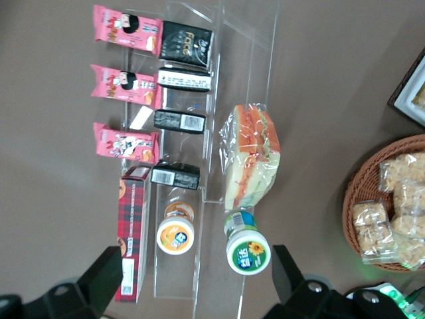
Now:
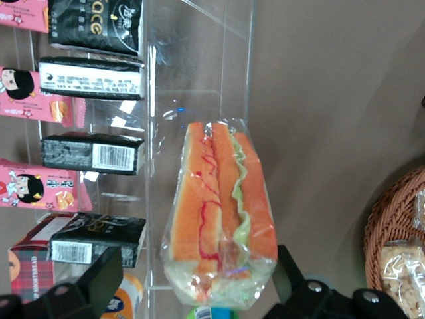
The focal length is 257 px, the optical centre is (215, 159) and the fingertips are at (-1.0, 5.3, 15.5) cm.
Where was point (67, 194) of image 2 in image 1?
[148, 151]
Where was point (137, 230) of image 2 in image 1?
[197, 169]
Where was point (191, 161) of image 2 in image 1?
[240, 121]
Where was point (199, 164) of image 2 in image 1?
[244, 122]
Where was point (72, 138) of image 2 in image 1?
[170, 111]
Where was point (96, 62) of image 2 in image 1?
[187, 71]
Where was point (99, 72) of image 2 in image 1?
[189, 76]
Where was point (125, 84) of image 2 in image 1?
[202, 83]
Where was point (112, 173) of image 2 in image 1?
[190, 132]
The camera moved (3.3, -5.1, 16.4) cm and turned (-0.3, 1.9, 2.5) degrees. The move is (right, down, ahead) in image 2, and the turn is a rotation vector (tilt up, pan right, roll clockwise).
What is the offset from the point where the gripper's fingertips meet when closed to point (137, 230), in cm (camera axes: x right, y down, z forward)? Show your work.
Match in image 1: (197, 169)
Lens distortion: small
With the camera's turn undone = (197, 169) rotated by (0.3, -1.9, -2.5) degrees = (189, 169)
Shift in y = 169 - 230 = -61 px
Pixels from centre = 169 - 159 = 10 px
Depth = (focal length * move down - pixels from centre * move ahead) / shift = (257 * (-5.1) - 10 * 16.4) / (-61) = (-1310.7 - 164) / (-61) = -1474.7 / (-61) = 24.2 cm
Right of the camera = (x - centre x) * depth / focal length = (137 - 215) * 24.2 / 257 = -7.3 cm
Down from the camera = (y - centre y) * depth / focal length = (230 - 159) * 24.2 / 257 = 6.7 cm
Offset = (right, down, depth) - fingertips = (-7.3, 6.7, 24.2) - (-1.0, 5.3, 15.5) = (-6.3, 1.4, 8.7) cm
Would closing now pinch that exact spot? no
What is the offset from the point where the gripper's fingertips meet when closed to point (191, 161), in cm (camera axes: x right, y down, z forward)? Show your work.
Match in image 1: (240, 121)
Lens distortion: small
With the camera's turn undone = (240, 121) rotated by (0.3, -1.9, -2.5) degrees = (230, 119)
Shift in y = 119 - 161 = -42 px
Pixels from centre = 119 - 159 = -40 px
Depth = (focal length * move down - pixels from centre * move ahead) / shift = (257 * (-5.1) - (-40) * 16.4) / (-42) = (-1310.7 - (-656)) / (-42) = -654.7 / (-42) = 15.6 cm
Right of the camera = (x - centre x) * depth / focal length = (191 - 215) * 15.6 / 257 = -1.5 cm
Down from the camera = (y - centre y) * depth / focal length = (161 - 159) * 15.6 / 257 = 0.1 cm
Offset = (right, down, depth) - fingertips = (-1.5, 0.1, 15.6) - (-1.0, 5.3, 15.5) = (-0.5, -5.2, 0.1) cm
Would closing now pinch that exact spot? no
